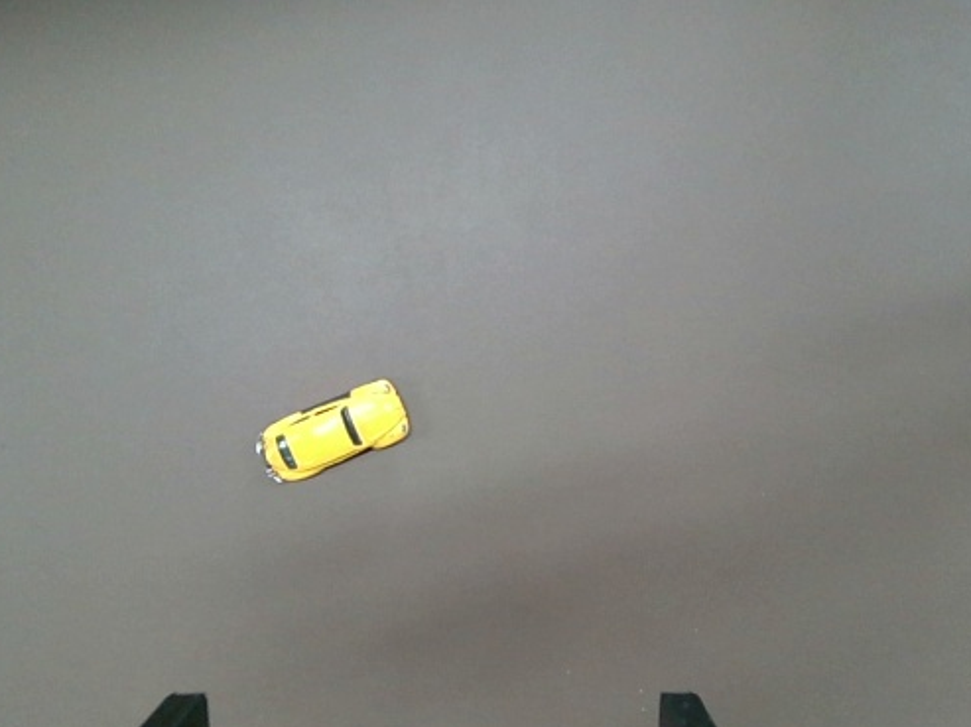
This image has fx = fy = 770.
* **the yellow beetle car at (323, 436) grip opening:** 4.3cm
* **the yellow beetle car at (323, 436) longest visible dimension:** 10.8cm
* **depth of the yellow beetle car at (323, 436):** 54.1cm
